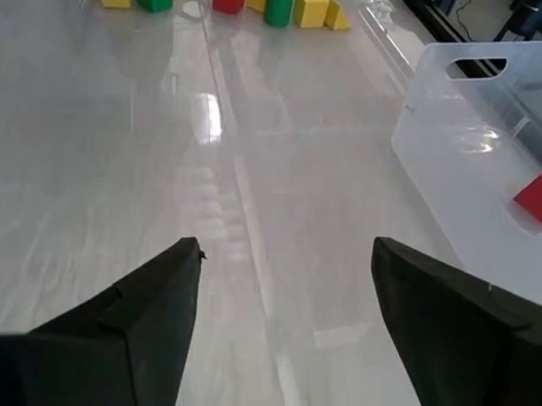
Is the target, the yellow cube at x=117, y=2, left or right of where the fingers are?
Left
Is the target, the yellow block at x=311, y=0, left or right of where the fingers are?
Right
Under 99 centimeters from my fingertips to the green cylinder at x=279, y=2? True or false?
True
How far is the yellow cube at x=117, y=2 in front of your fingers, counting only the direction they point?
About 38.8 centimeters
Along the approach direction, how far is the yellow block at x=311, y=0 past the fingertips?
About 39.1 centimeters
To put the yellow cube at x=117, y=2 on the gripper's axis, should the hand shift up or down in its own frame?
Up
